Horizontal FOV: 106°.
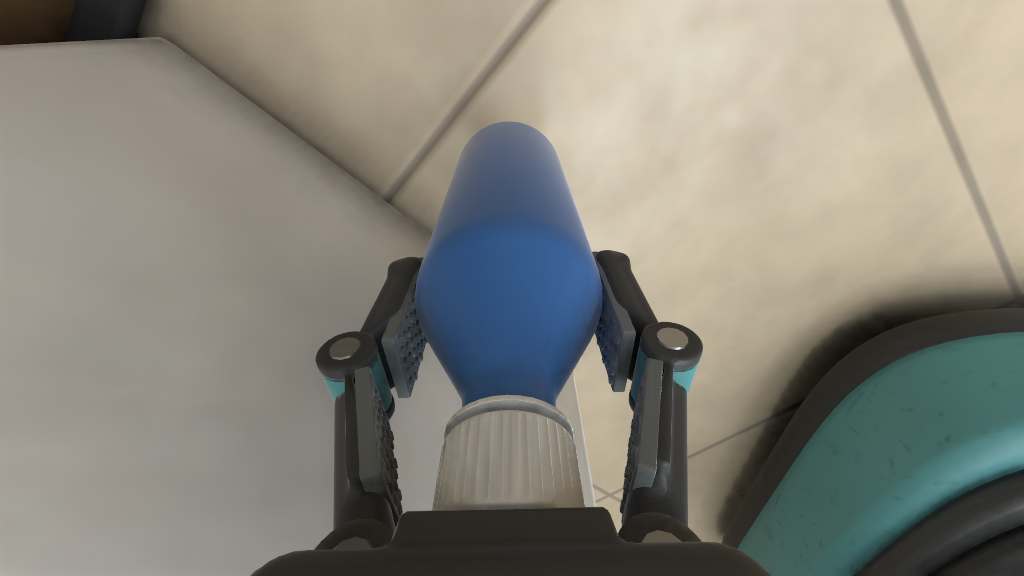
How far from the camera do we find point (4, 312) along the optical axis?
0.378 feet

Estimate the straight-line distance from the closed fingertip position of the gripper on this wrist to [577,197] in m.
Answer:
0.193

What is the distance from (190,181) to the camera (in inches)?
7.46

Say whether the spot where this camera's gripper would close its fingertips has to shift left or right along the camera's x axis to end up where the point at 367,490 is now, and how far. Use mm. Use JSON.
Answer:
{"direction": "left", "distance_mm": 27}

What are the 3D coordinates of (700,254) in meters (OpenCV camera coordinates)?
(0.162, -0.029, 0.335)

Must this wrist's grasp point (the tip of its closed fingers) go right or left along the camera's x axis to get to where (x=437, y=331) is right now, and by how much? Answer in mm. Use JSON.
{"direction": "left", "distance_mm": 19}

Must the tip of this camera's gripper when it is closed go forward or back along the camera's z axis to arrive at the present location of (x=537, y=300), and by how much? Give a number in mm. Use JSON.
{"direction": "back", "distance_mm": 40}

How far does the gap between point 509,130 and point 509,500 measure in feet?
0.571

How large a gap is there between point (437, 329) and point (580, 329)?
3.8 centimetres

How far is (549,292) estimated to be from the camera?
0.099 meters

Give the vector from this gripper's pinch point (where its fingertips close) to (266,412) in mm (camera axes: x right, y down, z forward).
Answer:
(-92, 43, 12)

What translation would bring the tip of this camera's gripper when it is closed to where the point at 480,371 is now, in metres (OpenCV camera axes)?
(-0.006, 0.015, -0.048)

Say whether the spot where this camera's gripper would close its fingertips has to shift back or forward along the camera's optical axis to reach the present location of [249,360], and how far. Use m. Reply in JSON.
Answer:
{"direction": "forward", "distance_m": 0.019}

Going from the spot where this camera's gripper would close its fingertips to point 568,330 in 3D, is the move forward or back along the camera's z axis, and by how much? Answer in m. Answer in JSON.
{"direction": "back", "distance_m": 0.037}

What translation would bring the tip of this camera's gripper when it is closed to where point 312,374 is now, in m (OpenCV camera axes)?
(-0.086, 0.033, 0.034)

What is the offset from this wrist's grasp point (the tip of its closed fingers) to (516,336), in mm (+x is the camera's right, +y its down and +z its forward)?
(2, 7, -45)

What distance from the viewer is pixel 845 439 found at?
0.351 meters

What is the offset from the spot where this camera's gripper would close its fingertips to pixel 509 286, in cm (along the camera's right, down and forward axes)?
(0.0, -0.5, -3.9)

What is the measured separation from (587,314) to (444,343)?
40mm

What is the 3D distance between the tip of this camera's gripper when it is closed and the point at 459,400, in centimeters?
11.0
